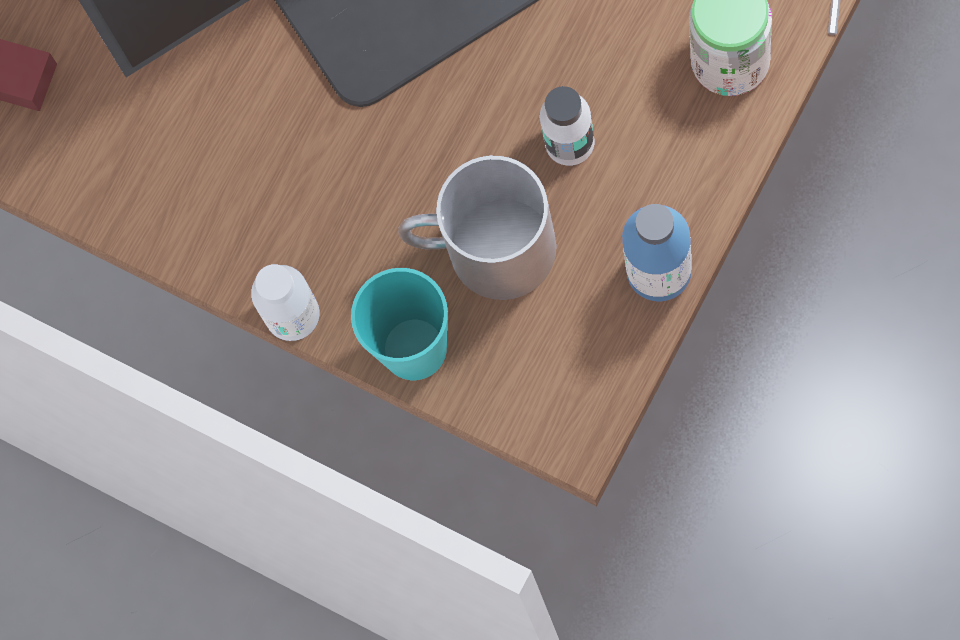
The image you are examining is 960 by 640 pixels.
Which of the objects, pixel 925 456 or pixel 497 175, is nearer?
pixel 497 175

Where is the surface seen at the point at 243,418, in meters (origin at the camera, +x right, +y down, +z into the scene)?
(-0.263, 0.109, 3.157)

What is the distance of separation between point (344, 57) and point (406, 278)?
24.7cm

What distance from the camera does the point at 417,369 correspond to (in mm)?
2314

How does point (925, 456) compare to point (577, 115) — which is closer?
point (577, 115)

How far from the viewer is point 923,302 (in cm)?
312.4

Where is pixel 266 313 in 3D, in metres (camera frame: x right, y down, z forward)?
(-0.174, -0.005, 2.320)

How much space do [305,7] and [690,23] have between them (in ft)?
1.145

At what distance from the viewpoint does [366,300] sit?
2.295 metres

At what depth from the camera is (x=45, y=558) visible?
3136 mm

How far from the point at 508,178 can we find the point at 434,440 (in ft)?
2.737

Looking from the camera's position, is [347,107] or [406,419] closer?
[347,107]

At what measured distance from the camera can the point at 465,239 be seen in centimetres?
239.3

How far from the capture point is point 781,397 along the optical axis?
3110 mm

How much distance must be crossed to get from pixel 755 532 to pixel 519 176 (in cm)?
87.1

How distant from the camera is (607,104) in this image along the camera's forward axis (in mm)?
2418

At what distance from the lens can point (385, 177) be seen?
95.20 inches
